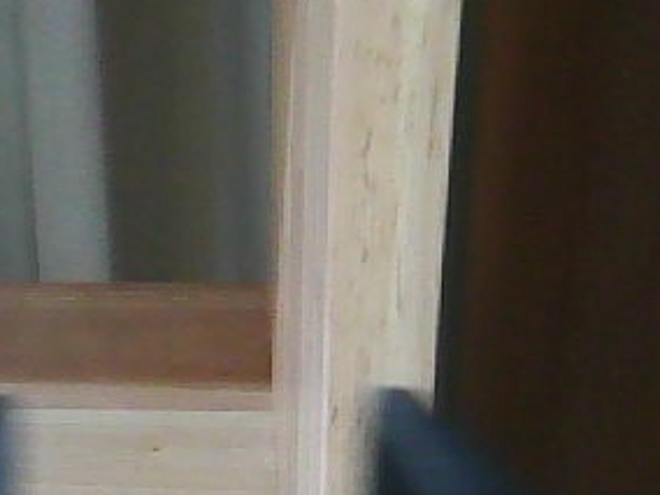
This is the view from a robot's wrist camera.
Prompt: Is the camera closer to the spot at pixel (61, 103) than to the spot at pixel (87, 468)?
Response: no

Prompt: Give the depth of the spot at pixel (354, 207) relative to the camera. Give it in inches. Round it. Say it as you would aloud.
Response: six inches

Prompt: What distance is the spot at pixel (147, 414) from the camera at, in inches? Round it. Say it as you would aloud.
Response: sixteen inches

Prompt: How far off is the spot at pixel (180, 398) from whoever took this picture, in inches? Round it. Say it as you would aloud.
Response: sixteen inches

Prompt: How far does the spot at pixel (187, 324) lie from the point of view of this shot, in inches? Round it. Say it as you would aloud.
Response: eighteen inches

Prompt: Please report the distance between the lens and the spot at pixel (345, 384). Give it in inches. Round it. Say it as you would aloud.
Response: six inches

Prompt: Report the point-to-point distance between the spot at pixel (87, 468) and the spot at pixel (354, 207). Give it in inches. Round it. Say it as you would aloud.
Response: ten inches

